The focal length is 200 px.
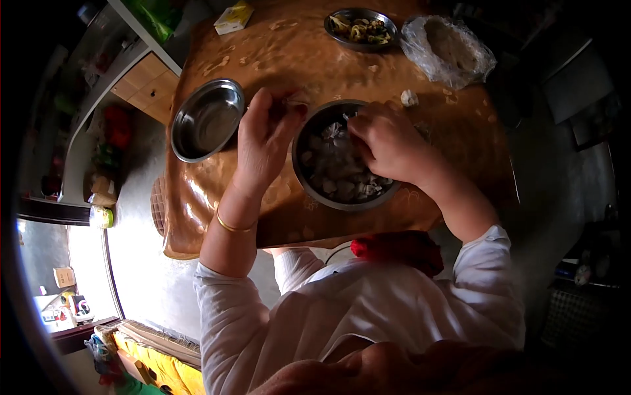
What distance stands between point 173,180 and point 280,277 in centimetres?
39.8

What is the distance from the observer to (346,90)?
34.9cm

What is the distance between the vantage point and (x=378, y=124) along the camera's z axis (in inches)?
9.05

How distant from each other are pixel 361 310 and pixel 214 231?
231 millimetres

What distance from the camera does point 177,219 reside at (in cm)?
34.5

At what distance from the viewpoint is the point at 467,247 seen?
10.83 inches

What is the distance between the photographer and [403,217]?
31.9 centimetres

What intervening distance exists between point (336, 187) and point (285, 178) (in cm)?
9.4

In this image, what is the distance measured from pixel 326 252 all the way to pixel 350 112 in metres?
0.863

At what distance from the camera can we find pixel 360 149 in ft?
0.921

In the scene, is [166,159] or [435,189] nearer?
[435,189]

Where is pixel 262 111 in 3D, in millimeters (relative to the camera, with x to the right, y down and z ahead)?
(-68, -91, 195)

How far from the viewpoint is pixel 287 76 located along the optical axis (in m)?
0.357

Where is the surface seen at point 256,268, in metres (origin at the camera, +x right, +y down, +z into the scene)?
(-0.401, 0.407, 1.061)

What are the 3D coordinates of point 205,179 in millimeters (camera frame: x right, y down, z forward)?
(-240, -35, 349)

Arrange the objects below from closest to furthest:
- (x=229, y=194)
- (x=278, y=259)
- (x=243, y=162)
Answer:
(x=243, y=162) → (x=229, y=194) → (x=278, y=259)

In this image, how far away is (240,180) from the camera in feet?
0.703

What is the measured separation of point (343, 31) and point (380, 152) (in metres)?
0.326

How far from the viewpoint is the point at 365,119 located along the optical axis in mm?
241

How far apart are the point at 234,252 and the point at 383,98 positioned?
0.367 meters

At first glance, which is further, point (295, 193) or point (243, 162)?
point (295, 193)

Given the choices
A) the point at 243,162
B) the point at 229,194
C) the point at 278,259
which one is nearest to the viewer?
the point at 243,162

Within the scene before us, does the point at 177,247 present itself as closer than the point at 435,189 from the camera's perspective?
No
